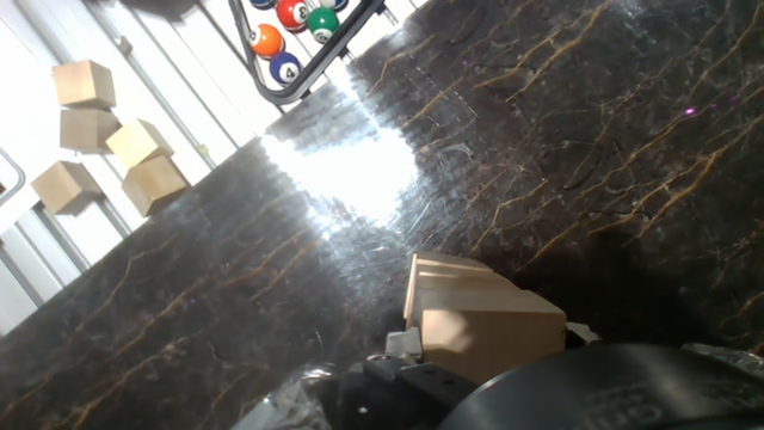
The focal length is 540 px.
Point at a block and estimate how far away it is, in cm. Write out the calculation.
Position in the image: (84, 77)
Opposite edges: (84, 61), (84, 106)
Apparent span = 106 - 61 = 45 px
True span ~ 3.4 cm
Depth = focal length * true span / apparent span = 540 * 3.4 / 45 = 40.8 cm
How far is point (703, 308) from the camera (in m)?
0.428
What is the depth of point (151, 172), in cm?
41.2
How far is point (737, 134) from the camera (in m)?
0.428
